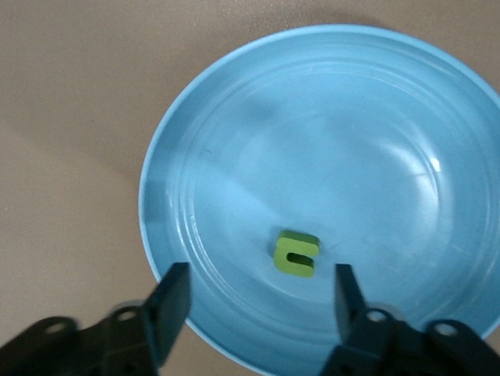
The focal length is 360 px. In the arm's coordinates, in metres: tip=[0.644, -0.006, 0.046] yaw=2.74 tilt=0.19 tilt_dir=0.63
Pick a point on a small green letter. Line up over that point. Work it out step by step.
Small green letter: at (296, 253)
Where the gripper would land: (272, 248)
Offset right in the image: about 0.013 m
Offset up in the image: about -0.003 m
Image right, in the arm's axes = (cos(yaw), sin(yaw)) = (cos(2.74), sin(2.74)) = (-0.920, 0.391)
Image up, in the arm's axes = (-sin(yaw), cos(yaw)) = (-0.391, -0.920)
Move = offset right * image right + offset up * image up = 0.013 * (-0.920, 0.391) + (-0.003) * (-0.391, -0.920) = (-0.011, 0.008) m
Goal = tip + move = (0.644, -0.006) + (-0.011, 0.008) = (0.633, 0.002) m
Distance to move = sqrt((-0.011)^2 + 0.008^2) = 0.014 m
Lined up before moving (within 0.02 m)? 0.014 < 0.02, so yes
